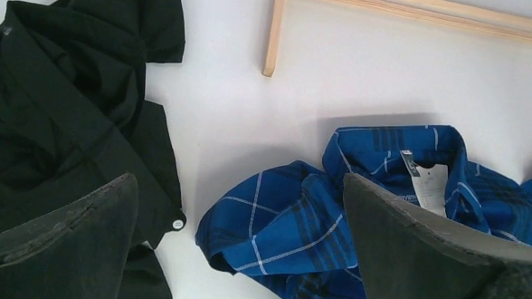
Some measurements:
Is the target, the shirt seen at (277, 229), left or right of where the fingers are? Answer in a sentence.
The side of the gripper that the shirt seen at (277, 229) is on is the right.
How far sideways must you move the gripper to be aligned with the black garment seen at (54, 119)? Answer in a sentence.
The left-right offset of the black garment seen at (54, 119) with respect to the end effector is 173 mm to the left.
Distance the end effector must still advance to draw level with the black garment seen at (54, 119)? Answer in a sentence.
To be level with the black garment seen at (54, 119), the gripper must still advance 142 mm.
I want to know how far the shirt seen at (277, 229) is from the camera. Answer in a sentence.
The range from the camera to the shirt seen at (277, 229) is 329 mm.
